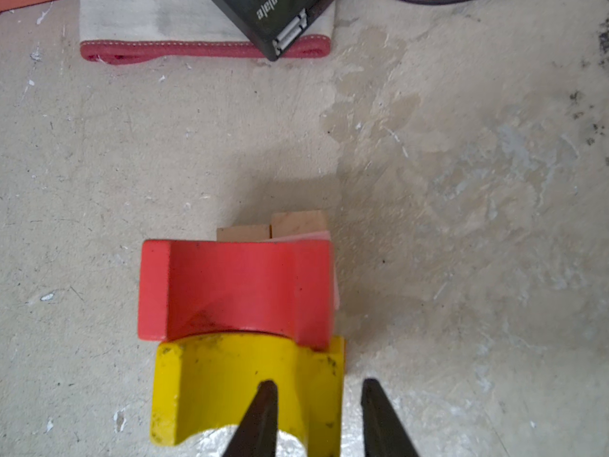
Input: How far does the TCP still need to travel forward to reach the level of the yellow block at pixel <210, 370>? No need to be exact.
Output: Roughly 1 cm
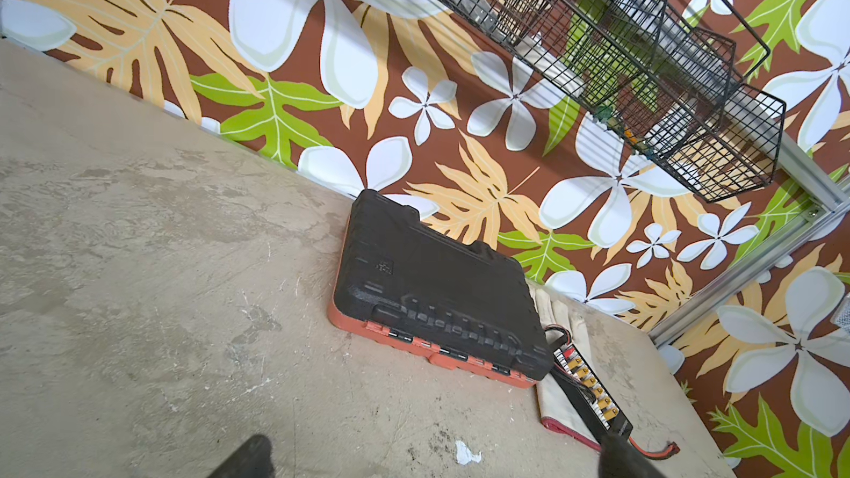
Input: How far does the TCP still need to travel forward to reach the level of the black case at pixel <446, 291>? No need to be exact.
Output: Roughly 28 cm
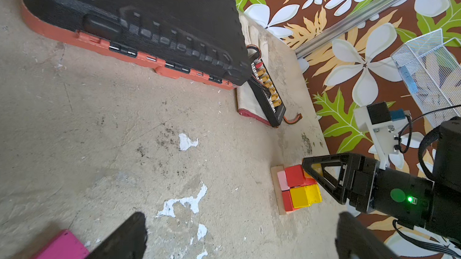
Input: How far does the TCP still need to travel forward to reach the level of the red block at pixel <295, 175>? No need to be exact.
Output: Roughly 20 cm
